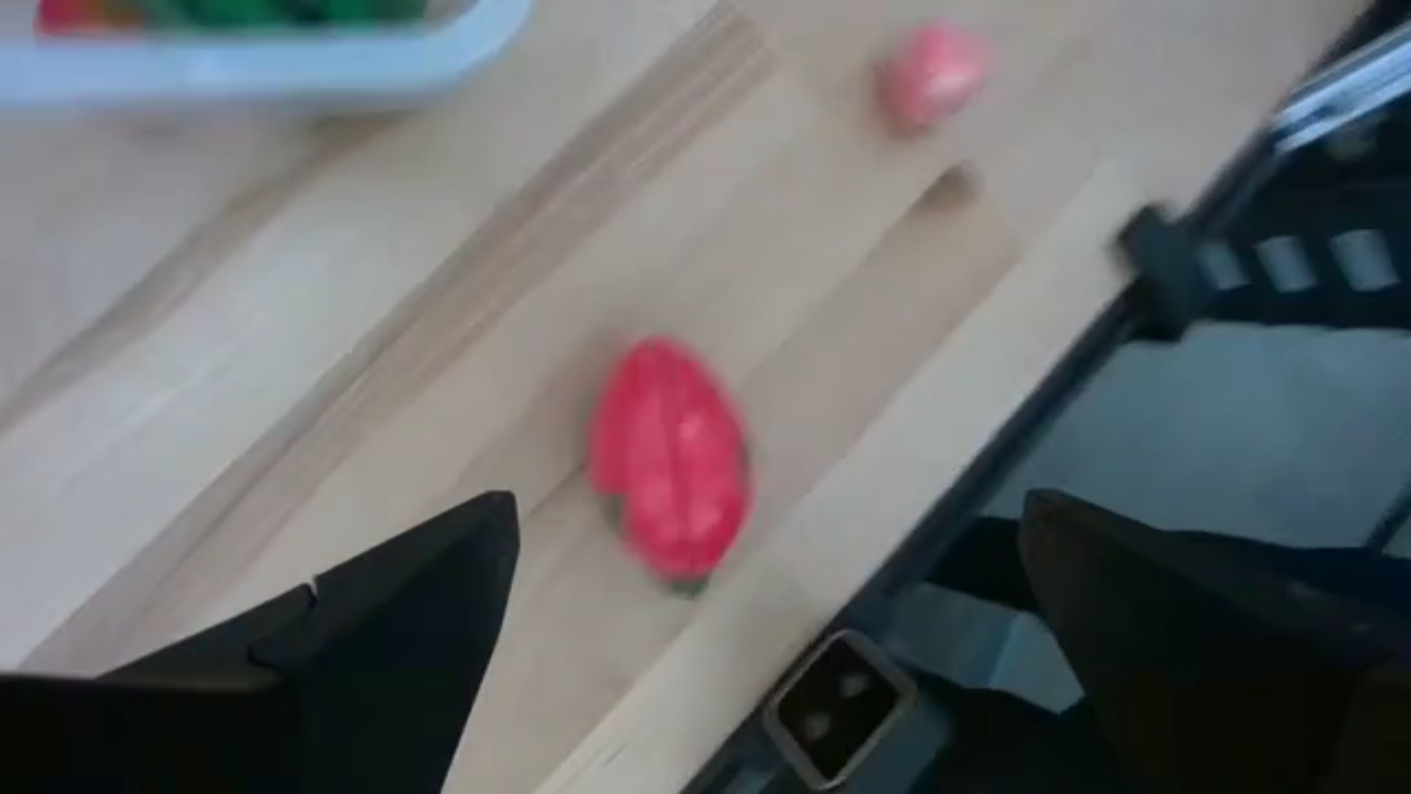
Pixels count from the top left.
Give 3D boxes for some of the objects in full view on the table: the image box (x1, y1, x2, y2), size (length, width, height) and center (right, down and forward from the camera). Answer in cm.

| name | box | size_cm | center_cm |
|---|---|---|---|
| red toy strawberry | [589, 337, 752, 589] | [6.6, 4.0, 4.5] | [-1.4, 1.7, 21.0] |
| small pink toy | [882, 22, 988, 130] | [2.9, 2.4, 2.6] | [7.4, -10.4, 23.3] |

